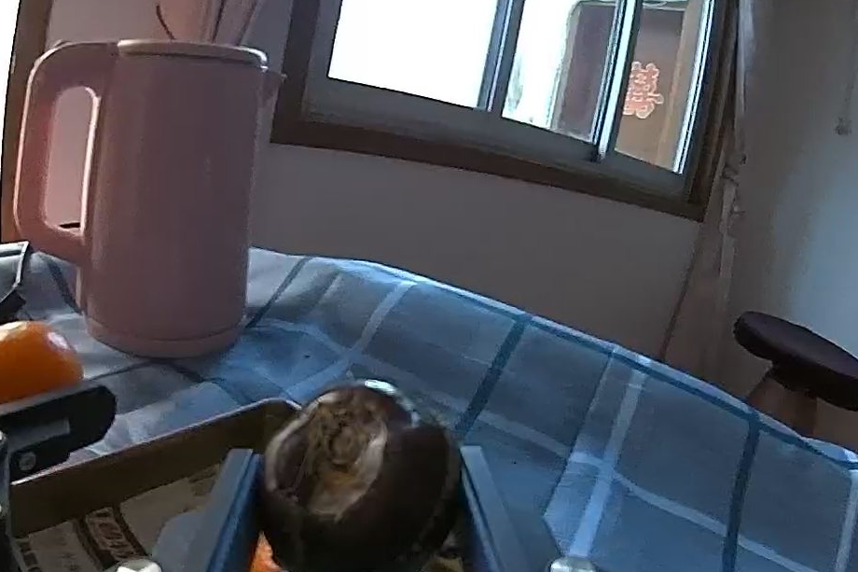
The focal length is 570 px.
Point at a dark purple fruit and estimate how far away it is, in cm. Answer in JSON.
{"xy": [360, 495], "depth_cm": 9.7}
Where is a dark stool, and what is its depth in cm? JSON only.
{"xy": [811, 369], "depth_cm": 147.4}
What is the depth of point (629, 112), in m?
1.821
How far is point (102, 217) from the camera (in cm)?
38.4
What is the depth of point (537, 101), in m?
1.585
